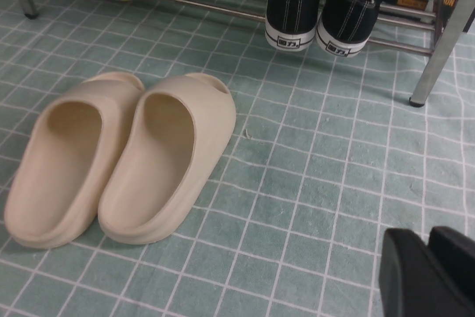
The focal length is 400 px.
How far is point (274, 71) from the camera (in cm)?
61.8
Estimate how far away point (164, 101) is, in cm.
48.5
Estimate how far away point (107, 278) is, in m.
0.407
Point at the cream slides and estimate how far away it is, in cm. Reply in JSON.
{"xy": [116, 153], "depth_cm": 45.8}
